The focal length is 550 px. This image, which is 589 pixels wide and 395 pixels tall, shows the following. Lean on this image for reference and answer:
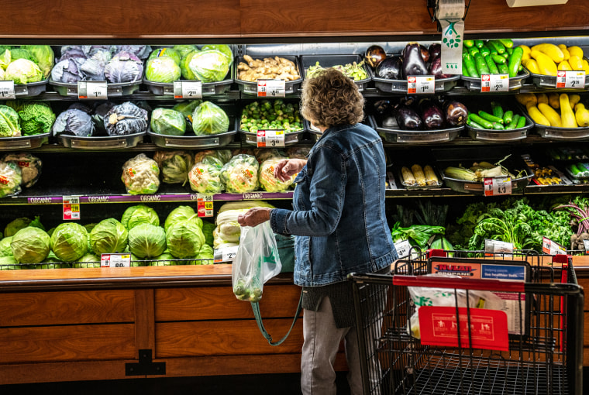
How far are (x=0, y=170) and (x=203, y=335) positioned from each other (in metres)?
1.74

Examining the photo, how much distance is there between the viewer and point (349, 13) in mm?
3391

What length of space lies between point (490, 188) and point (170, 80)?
2.21 m

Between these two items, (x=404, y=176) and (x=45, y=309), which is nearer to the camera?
(x=45, y=309)

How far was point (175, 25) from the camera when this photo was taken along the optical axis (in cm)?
336

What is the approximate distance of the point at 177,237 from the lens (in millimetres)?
3625

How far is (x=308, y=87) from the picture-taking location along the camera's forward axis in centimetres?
253

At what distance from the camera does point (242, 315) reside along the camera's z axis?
326 cm

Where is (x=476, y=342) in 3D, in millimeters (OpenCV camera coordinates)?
(525, 420, 1600)

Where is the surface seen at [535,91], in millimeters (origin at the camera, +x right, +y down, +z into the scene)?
(1597, -705, 3660)

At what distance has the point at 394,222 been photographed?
415cm

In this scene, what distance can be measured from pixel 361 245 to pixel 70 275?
1789mm

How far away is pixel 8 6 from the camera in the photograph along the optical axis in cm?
331

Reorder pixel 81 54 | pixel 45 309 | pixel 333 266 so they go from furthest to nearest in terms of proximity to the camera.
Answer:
1. pixel 81 54
2. pixel 45 309
3. pixel 333 266

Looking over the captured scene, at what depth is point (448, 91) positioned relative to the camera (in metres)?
3.65

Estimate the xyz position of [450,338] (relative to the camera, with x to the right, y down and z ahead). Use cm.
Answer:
(46, 41, 162)

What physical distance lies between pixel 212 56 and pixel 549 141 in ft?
7.68

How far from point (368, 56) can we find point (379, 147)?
4.79 feet

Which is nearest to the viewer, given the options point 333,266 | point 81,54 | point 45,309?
point 333,266

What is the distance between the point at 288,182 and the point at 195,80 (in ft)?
2.90

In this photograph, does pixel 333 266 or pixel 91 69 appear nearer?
pixel 333 266

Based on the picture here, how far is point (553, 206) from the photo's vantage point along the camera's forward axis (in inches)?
157
